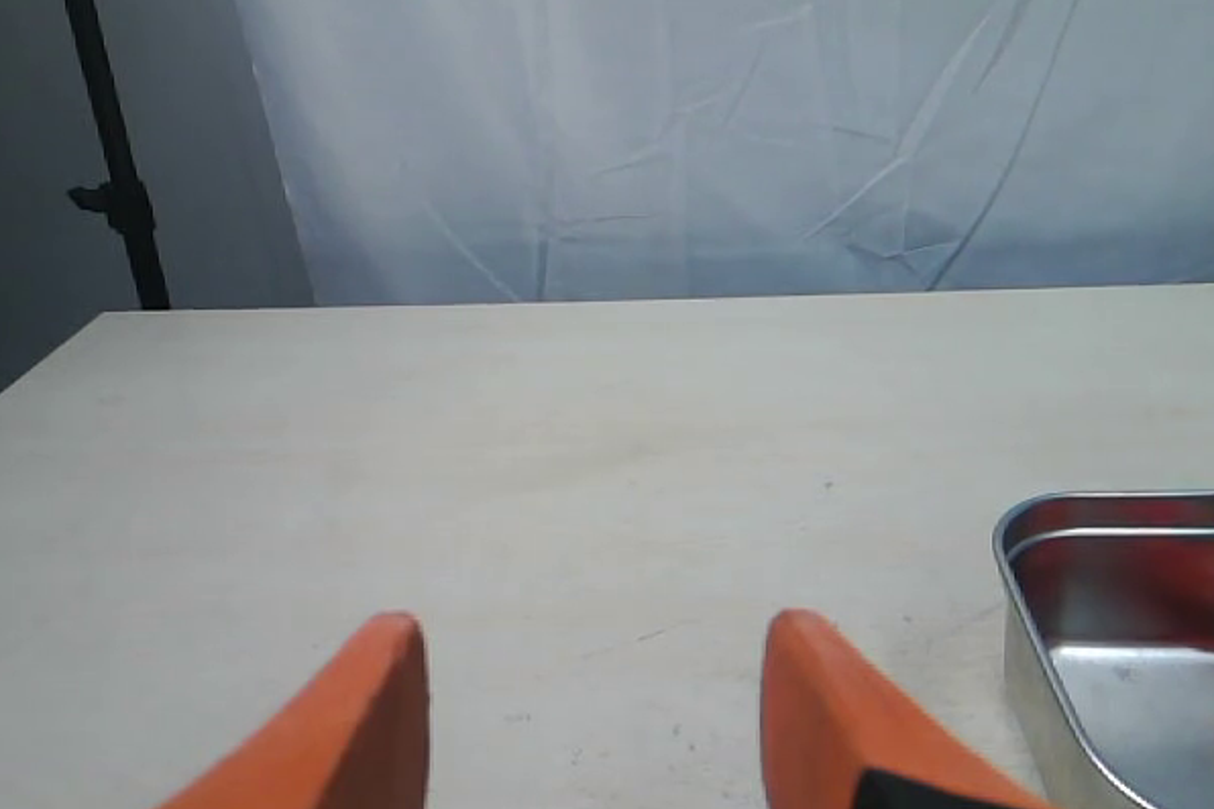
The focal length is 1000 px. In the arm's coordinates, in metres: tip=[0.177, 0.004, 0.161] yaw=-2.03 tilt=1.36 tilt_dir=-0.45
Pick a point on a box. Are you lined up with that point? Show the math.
Box: pixel (1013, 571)
Spot straight below the gripper: below the picture
Gap right in the picture ≈ 0.149 m
Gap up in the picture ≈ 0.193 m
Picture right, in the arm's axes = (cos(yaw), sin(yaw)) = (cos(-2.03), sin(-2.03)) = (-0.443, -0.896)
Picture up, in the arm's axes = (-sin(yaw), cos(yaw)) = (0.896, -0.443)
Move = gap right · picture right + gap up · picture up = 0.149 · (-0.443, -0.896) + 0.193 · (0.896, -0.443) = (0.107, -0.219) m
Target = tip + move = (0.177, 0.004) + (0.107, -0.219) = (0.284, -0.215) m
Distance to move = √(0.107² + (-0.219)²) = 0.244 m
Lined up (within 0.02 m)? 0.244 ≥ 0.02, so no
